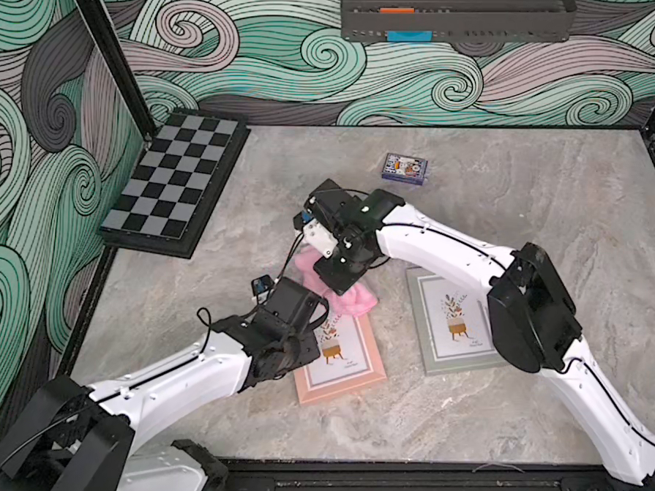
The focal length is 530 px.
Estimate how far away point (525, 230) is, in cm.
105.8
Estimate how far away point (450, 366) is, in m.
0.867
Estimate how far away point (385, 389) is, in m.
0.860
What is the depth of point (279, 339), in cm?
68.1
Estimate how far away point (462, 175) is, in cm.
115.4
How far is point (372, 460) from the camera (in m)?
0.806
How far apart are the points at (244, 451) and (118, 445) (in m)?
0.433
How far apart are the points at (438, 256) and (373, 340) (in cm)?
31.2
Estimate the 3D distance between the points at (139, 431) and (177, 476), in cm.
18.1
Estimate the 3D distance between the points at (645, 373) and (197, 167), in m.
0.916
